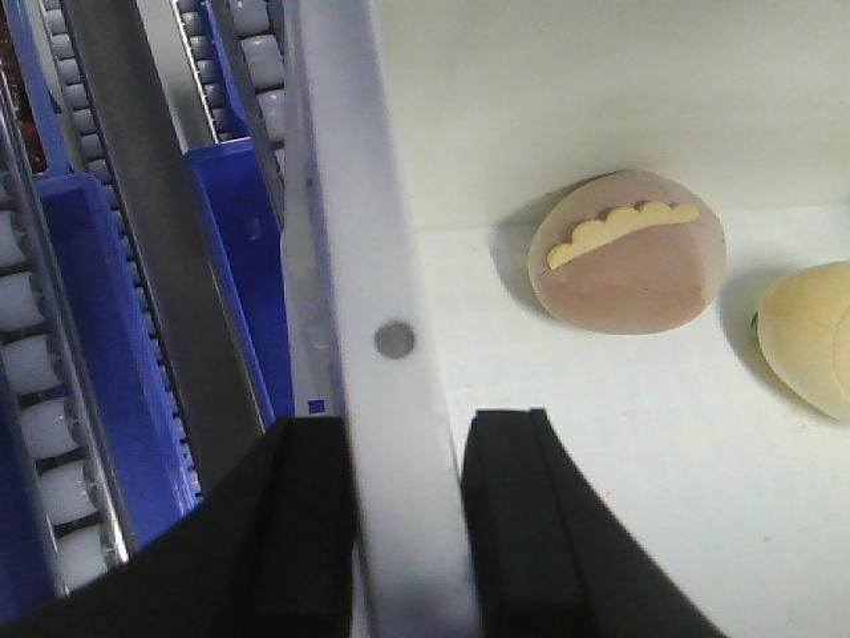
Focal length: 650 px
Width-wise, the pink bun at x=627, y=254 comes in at 92 mm.
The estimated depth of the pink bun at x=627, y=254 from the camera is 292 mm.
